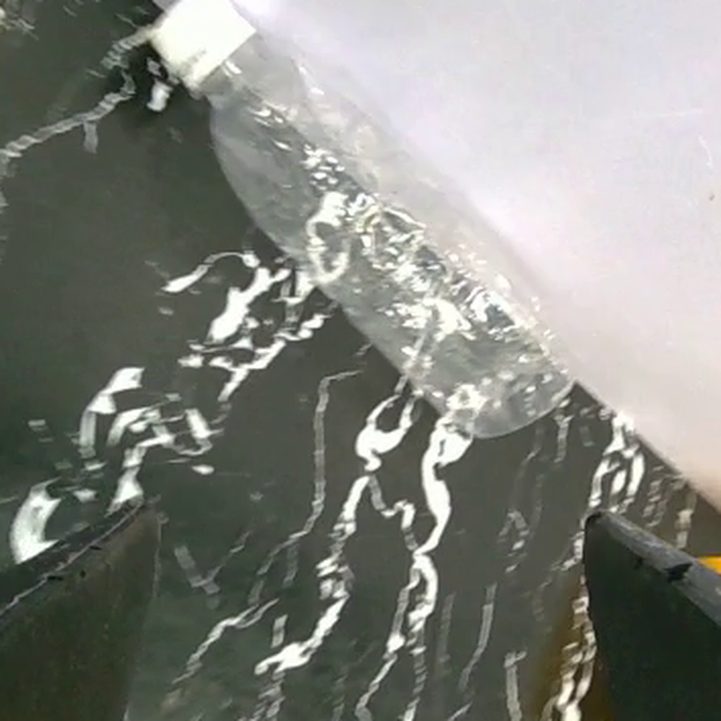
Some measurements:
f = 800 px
The side offset from the fingertips to the bottle works out to 0.4 centimetres right.
The distance separating the white cap from the fingertips is 20.7 centimetres.
To be level with the bottle, the gripper must still advance 20.5 centimetres.
